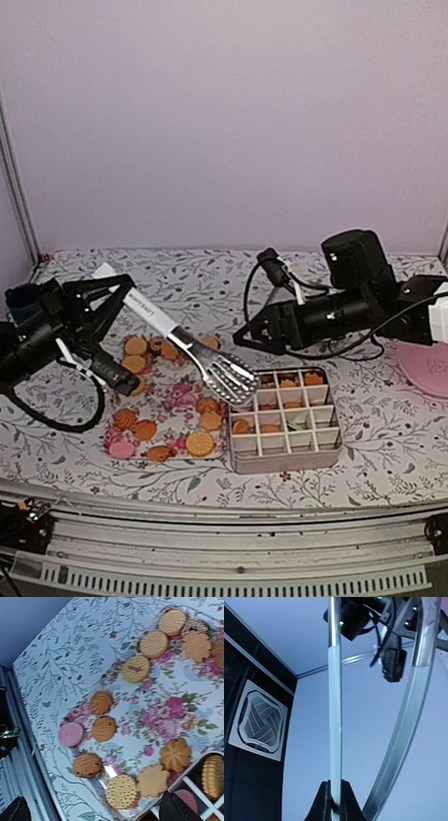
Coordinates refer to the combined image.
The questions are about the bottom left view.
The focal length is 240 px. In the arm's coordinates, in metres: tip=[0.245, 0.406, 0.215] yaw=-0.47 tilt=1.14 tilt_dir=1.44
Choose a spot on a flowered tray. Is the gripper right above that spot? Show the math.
Flowered tray: pixel (169, 708)
Spot straight below the gripper: (198, 808)
Gap right in the image: about -0.015 m
Gap up in the image: about 0.137 m
Image right, in the arm's axes = (cos(yaw), sin(yaw)) = (cos(-0.47), sin(-0.47)) = (0.892, -0.453)
Image up, in the arm's axes = (-sin(yaw), cos(yaw)) = (0.453, 0.892)
Move = gap right * image right + gap up * image up = -0.015 * (0.892, -0.453) + 0.137 * (0.453, 0.892) = (0.049, 0.129) m
Goal = tip + move = (0.245, 0.406) + (0.049, 0.129) = (0.294, 0.535) m
Distance to move = sqrt(0.049^2 + 0.129^2) = 0.138 m
Lined up (within 0.02 m)? 0.138 >= 0.02, so no
